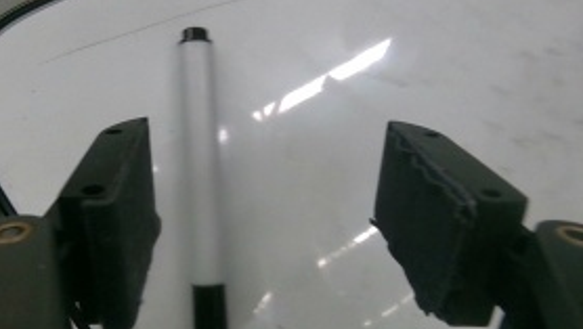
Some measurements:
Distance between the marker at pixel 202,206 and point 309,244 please 37 mm
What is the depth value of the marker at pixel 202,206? 135 mm
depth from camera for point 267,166 146 mm
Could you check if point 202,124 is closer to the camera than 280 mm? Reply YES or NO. YES
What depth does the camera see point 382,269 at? 154 mm
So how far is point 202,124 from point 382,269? 76 mm
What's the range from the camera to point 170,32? 141 mm
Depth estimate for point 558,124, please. 183 mm
